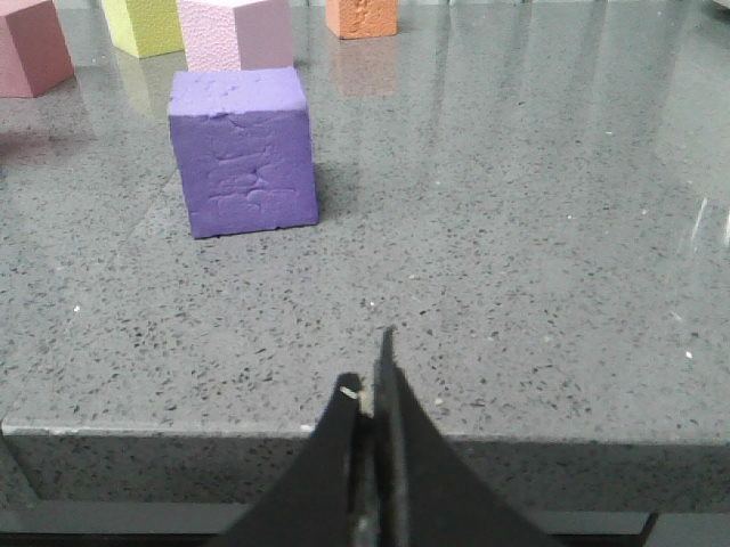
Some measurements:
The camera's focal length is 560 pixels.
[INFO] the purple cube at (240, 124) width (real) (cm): 5.7
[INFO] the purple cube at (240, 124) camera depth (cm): 23.6
